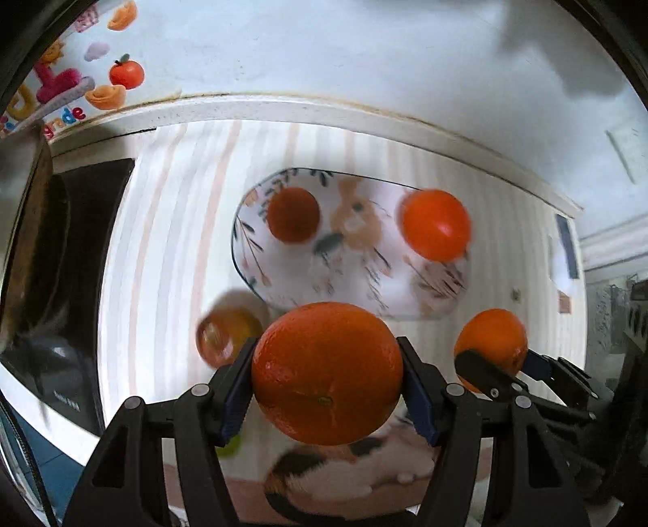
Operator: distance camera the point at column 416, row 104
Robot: About 26.2 cm.
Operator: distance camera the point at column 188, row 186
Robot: About 26.2 cm.
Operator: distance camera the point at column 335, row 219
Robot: About 27.8 cm.
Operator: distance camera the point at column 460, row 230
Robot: About 22.8 cm.
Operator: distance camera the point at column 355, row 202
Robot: About 28.5 cm.
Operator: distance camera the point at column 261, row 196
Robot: About 25.4 cm.
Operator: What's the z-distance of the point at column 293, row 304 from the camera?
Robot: Around 23.8 cm.
